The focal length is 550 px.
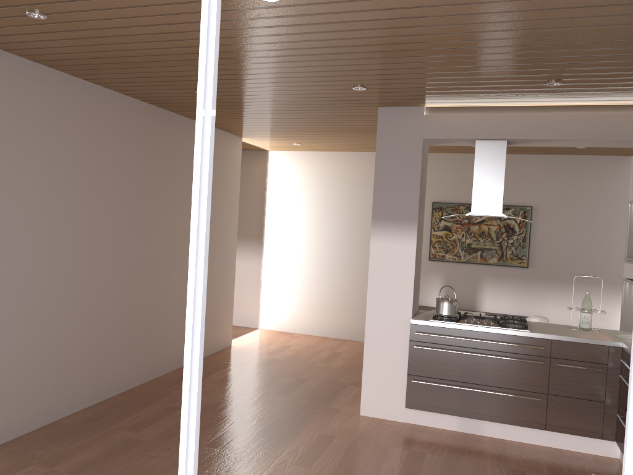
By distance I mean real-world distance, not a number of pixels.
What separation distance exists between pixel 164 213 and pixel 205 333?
66.2 inches

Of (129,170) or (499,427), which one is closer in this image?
(499,427)

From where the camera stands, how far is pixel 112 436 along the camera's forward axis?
4.08 meters

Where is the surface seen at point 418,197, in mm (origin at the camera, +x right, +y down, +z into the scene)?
(863, -338, 4651)

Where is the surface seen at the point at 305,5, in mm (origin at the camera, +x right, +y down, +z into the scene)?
(-54, -1099, 2603)

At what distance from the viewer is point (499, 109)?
14.6 feet

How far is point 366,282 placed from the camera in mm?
7808

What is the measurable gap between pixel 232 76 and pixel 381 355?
8.58 feet

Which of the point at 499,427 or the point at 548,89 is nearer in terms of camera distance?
the point at 548,89

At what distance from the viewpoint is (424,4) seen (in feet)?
8.23

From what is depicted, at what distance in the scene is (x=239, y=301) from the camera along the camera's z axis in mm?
8446

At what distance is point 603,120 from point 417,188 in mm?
1494

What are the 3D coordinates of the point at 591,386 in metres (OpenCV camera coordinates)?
(2.10, 1.14, 4.17)

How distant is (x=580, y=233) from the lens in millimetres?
6928

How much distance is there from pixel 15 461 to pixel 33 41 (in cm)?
270

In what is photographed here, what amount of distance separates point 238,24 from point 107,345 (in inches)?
125

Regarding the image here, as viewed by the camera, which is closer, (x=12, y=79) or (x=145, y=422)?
(x=12, y=79)

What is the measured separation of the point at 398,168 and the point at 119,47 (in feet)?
7.83

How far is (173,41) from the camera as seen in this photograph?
3250 millimetres

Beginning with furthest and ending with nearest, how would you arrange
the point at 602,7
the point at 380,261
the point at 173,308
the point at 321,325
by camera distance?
the point at 321,325 > the point at 173,308 > the point at 380,261 > the point at 602,7

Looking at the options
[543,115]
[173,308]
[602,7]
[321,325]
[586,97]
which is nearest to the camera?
[602,7]

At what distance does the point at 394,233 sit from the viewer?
4.72 m

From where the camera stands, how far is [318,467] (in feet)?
12.3
